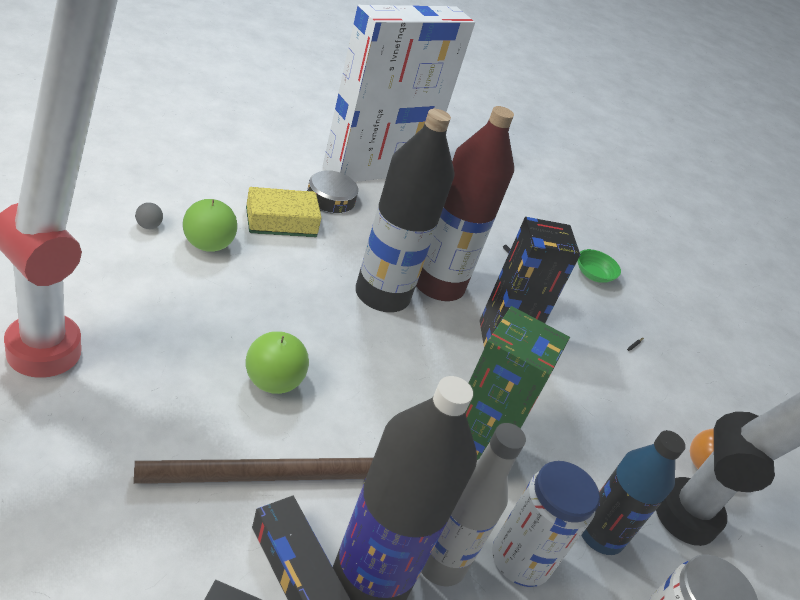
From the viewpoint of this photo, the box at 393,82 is 129.2 centimetres away.
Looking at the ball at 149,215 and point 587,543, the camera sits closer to point 587,543.
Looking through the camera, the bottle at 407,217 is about 105.3 centimetres away.
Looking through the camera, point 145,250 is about 113.6 centimetres away.
